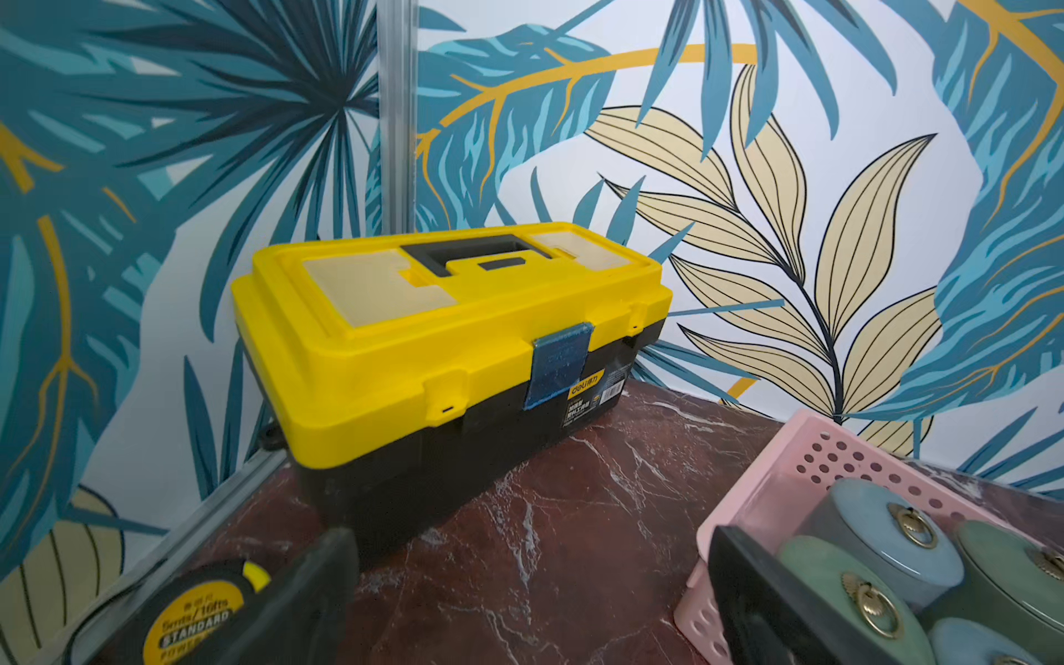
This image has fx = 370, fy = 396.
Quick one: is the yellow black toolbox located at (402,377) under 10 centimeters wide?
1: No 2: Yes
1
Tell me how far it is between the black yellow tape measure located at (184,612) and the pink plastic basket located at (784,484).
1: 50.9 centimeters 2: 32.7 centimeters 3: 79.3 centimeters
1
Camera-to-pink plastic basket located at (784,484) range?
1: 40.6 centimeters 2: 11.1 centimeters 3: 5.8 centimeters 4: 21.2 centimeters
1
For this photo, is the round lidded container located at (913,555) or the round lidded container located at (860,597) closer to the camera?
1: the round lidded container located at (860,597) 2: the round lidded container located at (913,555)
1
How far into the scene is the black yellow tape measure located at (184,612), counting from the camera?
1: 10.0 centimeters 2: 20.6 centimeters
2
